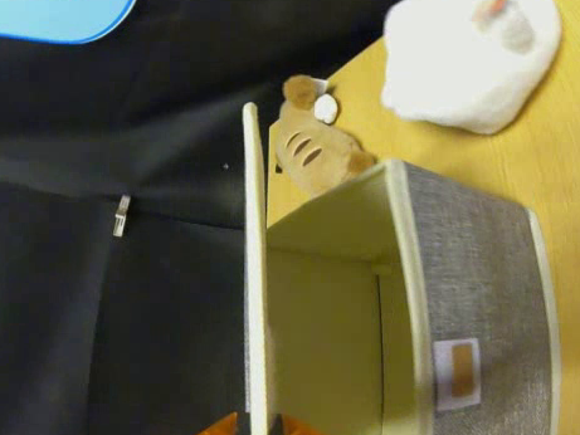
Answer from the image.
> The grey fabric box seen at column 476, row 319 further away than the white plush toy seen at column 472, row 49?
Nope
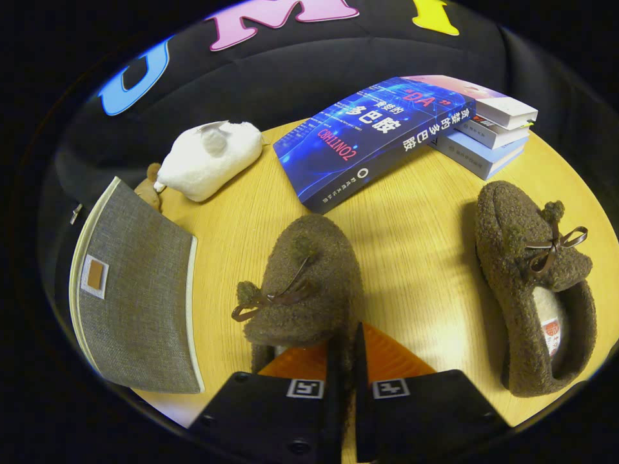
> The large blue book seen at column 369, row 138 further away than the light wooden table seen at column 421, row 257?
Yep
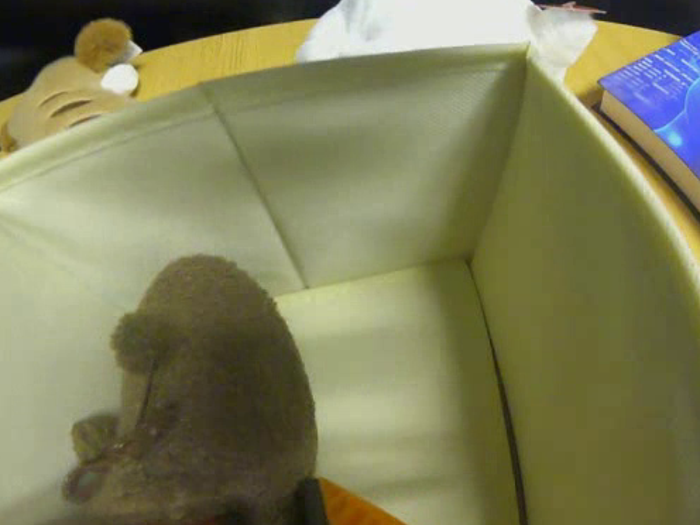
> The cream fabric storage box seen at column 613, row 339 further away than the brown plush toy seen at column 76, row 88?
Nope
